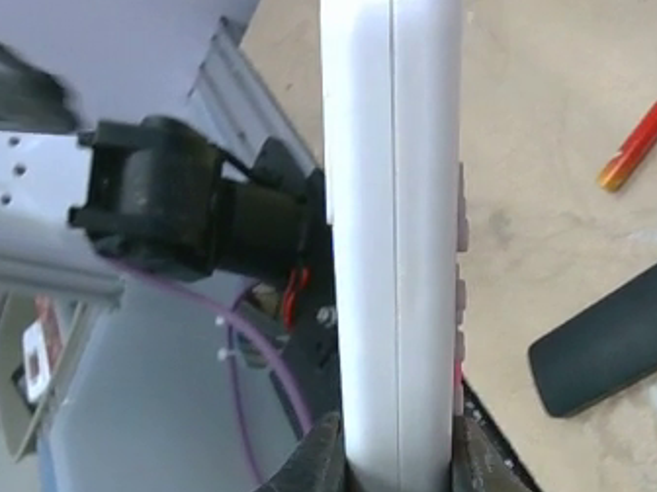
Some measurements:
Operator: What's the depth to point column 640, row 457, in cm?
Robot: About 29.8 cm.
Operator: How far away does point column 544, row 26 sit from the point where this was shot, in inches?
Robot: About 15.8 in.
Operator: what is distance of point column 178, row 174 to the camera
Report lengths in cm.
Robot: About 46.1 cm.
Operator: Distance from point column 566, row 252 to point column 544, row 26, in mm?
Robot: About 125 mm.
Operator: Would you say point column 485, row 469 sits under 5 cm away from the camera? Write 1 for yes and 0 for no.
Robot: 0
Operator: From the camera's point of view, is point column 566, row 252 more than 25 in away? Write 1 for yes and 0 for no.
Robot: 0
